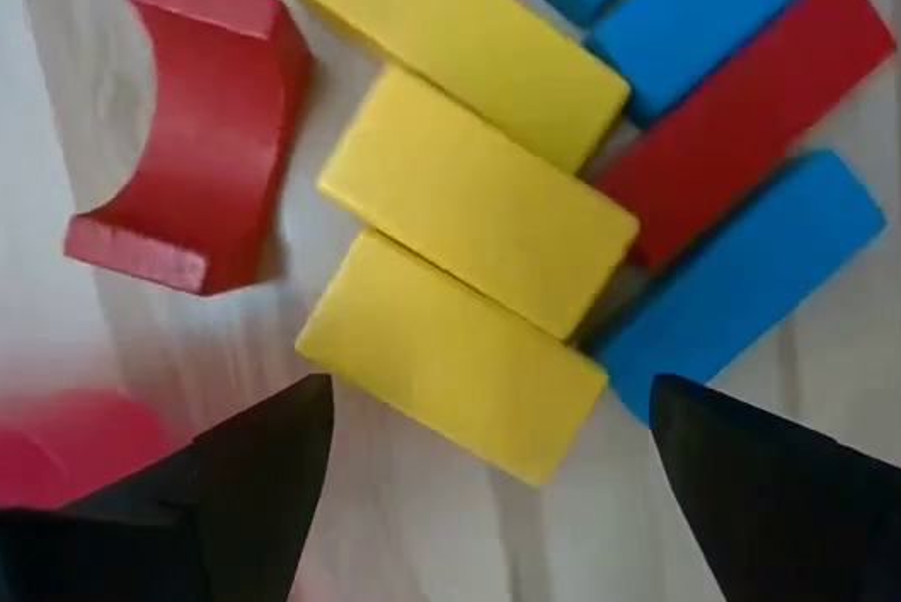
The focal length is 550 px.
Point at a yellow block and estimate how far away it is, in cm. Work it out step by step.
Location: (406, 333)
Edge pixels: (329, 287), (577, 431)
Size in pixels = √((577 - 329)² + (431 - 287)²) = 287 px
Actual size ≈ 5.9 cm
Distance = focal length · actual size / size in pixels = 550 · 5.9 / 287 = 11.3 cm
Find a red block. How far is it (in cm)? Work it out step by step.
Location: (697, 162)
Edge pixels: (707, 80), (779, 162)
Size in pixels = √((779 - 707)² + (162 - 80)²) = 109 px
Actual size ≈ 2.6 cm
Distance = focal length · actual size / size in pixels = 550 · 2.6 / 109 = 13.1 cm
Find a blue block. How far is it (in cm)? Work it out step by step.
Location: (808, 222)
Edge pixels: (618, 391), (854, 179)
Size in pixels = √((854 - 618)² + (391 - 179)²) = 317 px
Actual size ≈ 7.4 cm
Distance = focal length · actual size / size in pixels = 550 · 7.4 / 317 = 12.8 cm
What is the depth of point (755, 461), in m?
0.075
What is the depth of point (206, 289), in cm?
11.8
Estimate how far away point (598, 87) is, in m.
0.121
